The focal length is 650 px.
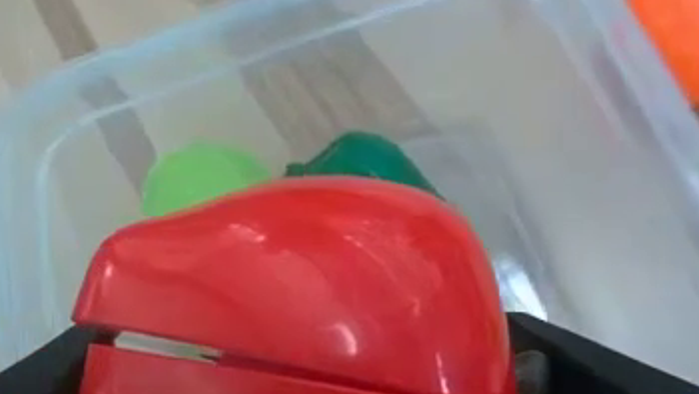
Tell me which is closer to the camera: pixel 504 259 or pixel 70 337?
pixel 70 337

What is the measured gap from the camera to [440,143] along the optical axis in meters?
0.235

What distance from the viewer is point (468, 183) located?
228 millimetres

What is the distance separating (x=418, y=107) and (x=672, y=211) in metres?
0.086

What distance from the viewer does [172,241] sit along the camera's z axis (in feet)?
0.273

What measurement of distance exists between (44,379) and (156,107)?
192 millimetres

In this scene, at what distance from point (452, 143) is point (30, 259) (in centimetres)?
14.4

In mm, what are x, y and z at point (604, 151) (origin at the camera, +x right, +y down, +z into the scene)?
(81, -15, 227)

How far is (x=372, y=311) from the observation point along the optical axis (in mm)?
76

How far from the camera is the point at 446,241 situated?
85 millimetres

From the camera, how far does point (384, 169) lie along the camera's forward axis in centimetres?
18.1

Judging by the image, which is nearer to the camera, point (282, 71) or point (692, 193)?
point (692, 193)

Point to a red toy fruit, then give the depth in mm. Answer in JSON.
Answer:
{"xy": [292, 363], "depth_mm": 74}

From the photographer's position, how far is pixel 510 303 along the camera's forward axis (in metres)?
0.211

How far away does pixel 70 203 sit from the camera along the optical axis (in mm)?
241

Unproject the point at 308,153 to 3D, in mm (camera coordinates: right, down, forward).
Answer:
(-16, -16, 238)

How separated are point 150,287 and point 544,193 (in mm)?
169
